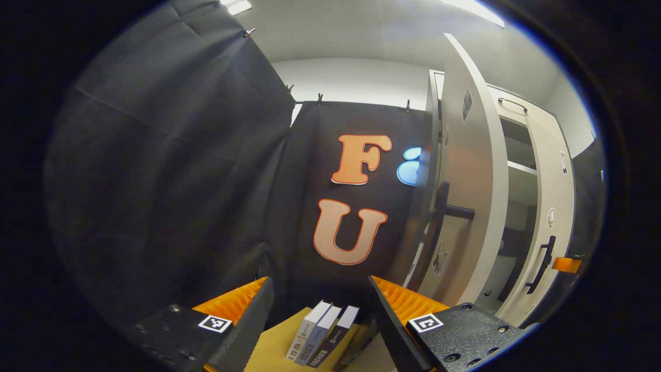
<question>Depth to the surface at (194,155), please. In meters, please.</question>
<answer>Its depth is about 0.409 meters.</answer>
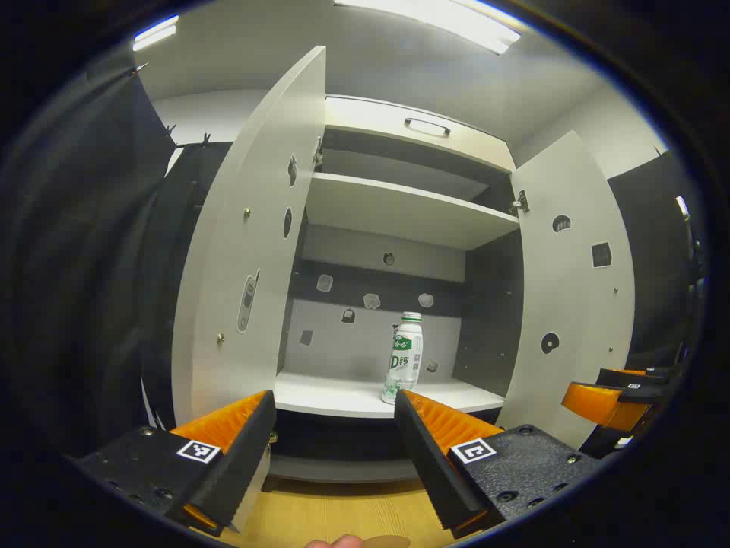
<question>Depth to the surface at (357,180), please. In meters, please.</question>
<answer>Its depth is about 0.428 meters.</answer>
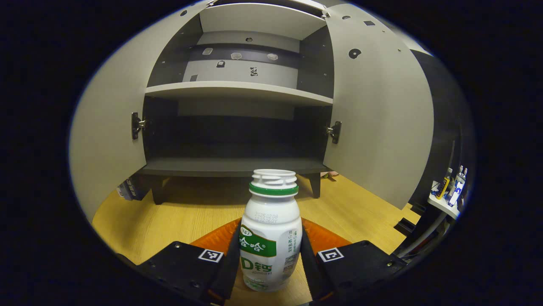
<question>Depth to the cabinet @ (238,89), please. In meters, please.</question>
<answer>Its depth is about 0.242 meters.</answer>
